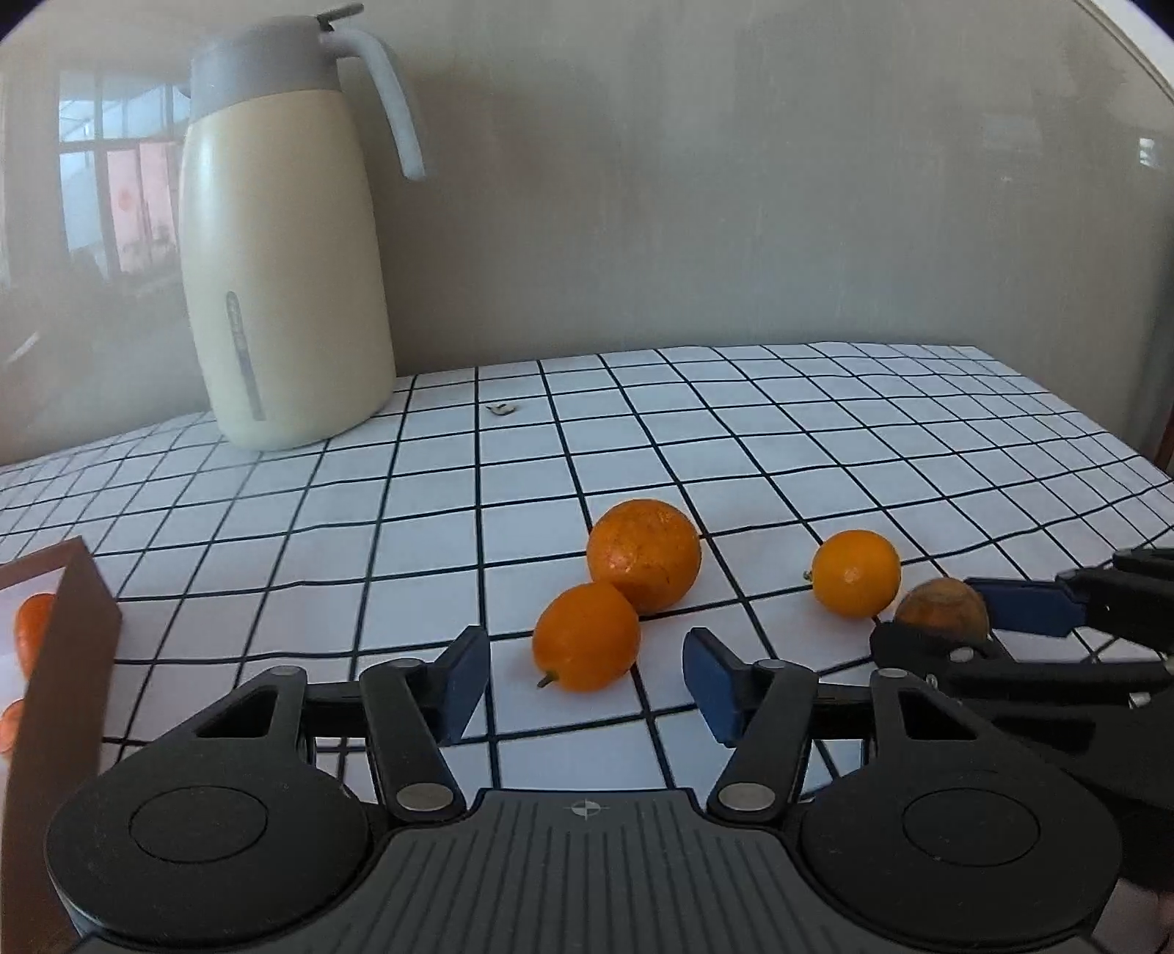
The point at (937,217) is 13.4 cm above the table.
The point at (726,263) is 6.6 cm above the table.
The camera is 14.4 cm above the table.
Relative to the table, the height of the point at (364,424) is 0.0 cm.
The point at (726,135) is 17.7 cm above the table.
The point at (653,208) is 11.1 cm above the table.
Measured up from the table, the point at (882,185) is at 15.3 cm.
